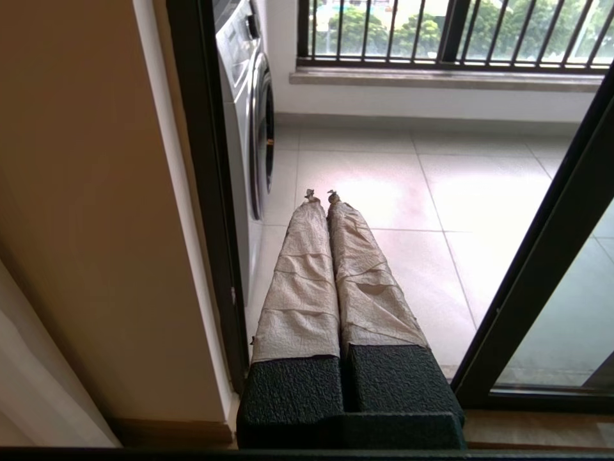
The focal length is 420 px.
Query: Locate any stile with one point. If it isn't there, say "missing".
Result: 570,210
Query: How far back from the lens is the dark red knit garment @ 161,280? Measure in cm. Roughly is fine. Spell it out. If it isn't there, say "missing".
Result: missing
